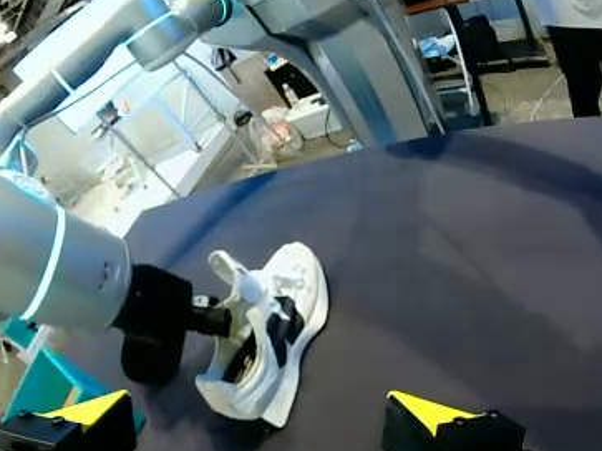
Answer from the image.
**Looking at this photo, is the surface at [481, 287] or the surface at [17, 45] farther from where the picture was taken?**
surface at [17, 45]

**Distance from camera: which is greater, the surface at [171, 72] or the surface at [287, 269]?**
surface at [171, 72]

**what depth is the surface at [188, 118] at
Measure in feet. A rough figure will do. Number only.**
12

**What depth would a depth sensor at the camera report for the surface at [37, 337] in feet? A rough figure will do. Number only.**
4

